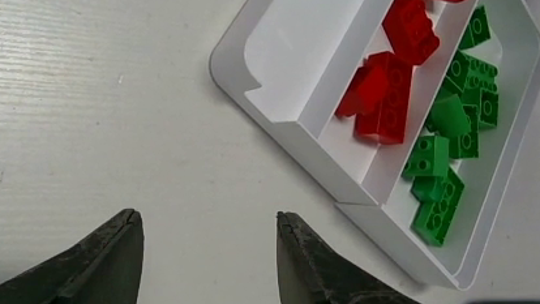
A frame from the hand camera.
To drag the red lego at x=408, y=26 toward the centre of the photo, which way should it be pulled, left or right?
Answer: left
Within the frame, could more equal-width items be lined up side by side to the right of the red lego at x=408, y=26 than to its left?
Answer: no
